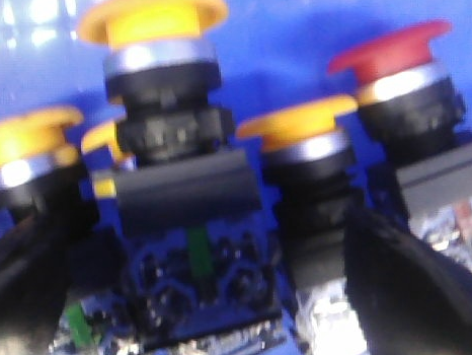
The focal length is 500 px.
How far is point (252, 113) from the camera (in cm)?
17.2
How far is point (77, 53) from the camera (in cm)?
17.2
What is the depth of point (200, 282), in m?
0.112
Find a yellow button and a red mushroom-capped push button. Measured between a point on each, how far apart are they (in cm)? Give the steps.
Yellow button: pixel (282, 128), depth ≈ 14.4 cm
Red mushroom-capped push button: pixel (400, 51), depth ≈ 14.6 cm
Gap across the image ≈ 4.1 cm
Depth gap = 14.6 − 14.4 = 0.2 cm
Total distance = √(gap across the image² + depth gap²) = √(4.1² + 0.2²) = 4.1 cm
